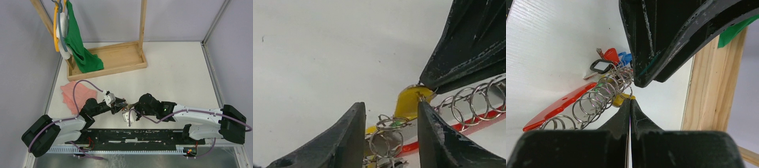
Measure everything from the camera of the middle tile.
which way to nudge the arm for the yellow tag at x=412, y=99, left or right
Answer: Right, I think.
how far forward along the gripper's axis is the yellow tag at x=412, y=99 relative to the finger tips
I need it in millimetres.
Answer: The yellow tag at x=412, y=99: 12 millimetres.
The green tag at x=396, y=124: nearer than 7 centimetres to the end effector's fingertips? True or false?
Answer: True.
